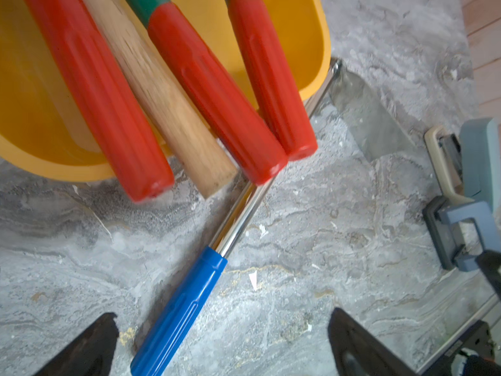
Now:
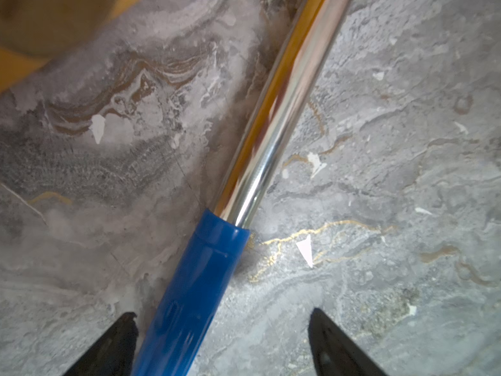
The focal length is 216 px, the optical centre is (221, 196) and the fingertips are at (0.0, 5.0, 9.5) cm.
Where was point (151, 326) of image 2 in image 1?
[164, 310]
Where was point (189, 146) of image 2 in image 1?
[200, 210]
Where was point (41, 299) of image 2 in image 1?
[93, 288]
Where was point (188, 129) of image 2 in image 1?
[201, 201]
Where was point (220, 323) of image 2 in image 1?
[199, 320]
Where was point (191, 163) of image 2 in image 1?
[199, 219]
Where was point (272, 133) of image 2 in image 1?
[245, 211]
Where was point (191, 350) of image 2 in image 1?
[186, 329]
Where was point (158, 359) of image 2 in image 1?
[168, 329]
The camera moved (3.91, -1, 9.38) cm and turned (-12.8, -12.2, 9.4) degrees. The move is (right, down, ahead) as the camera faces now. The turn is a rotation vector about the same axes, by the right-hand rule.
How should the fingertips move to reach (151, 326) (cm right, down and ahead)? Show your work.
In image 1: (164, 310)
Lens distortion: small
Corrected for the turn = (164, 310) rotated by (12.8, 12.2, -9.4) degrees = (227, 255)
Shift in x = 227 − 151 = 76 px
Pixels from centre = 227 − 221 = 6 px
Depth = (focal length × move right − pixels from centre × move ahead) / shift = (216 × 3.91 − 6 × 9.38) / 76 = (844.56 − 56.28) / 76 = 788.28 / 76 = 10.4 cm
Right of the camera ≈ -3.4 cm
Down from the camera ≈ 5.9 cm
Offset = (right, down, depth) − fingertips = (-3.4, 5.9, 10.4) − (0.0, 5.0, 9.5) = (-3.4, 0.9, 0.9) cm
Between the fingers? maybe
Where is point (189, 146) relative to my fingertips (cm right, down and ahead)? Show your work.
In image 1: (200, 210)
Lens distortion: small
Corrected for the turn = (200, 210) rotated by (12.8, 12.2, -9.4) degrees = (245, 161)
Shift in x = 245 − 189 = 56 px
Pixels from centre = 245 − 221 = 24 px
Depth = (focal length × move right − pixels from centre × move ahead) / shift = (216 × 3.91 − 24 × 9.38) / 56 = (844.56 − 225.12) / 56 = 619.44 / 56 = 11.1 cm
Right of the camera ≈ -1.6 cm
Down from the camera ≈ -2.4 cm
Offset = (right, down, depth) − fingertips = (-1.6, -2.4, 11.1) − (0.0, 5.0, 9.5) = (-1.6, -7.4, 1.6) cm
Between the fingers? no
